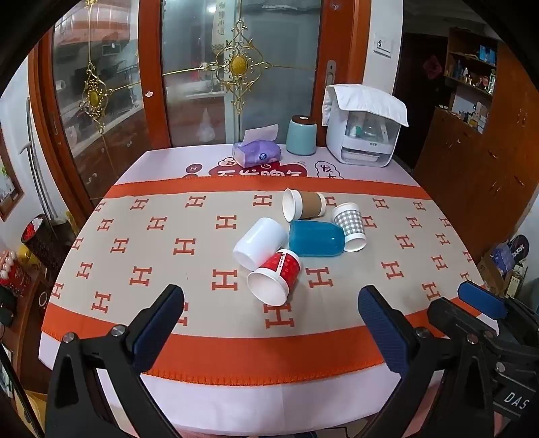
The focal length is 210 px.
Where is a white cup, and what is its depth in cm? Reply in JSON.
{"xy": [261, 243], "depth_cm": 35.9}
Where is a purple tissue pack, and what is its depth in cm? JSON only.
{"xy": [256, 153], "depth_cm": 62.5}
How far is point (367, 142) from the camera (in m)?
0.625
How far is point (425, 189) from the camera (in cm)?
175.9
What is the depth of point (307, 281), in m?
0.366
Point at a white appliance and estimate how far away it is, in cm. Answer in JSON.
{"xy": [366, 135], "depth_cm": 62.5}
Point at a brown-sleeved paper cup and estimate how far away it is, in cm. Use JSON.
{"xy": [303, 204], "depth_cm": 43.6}
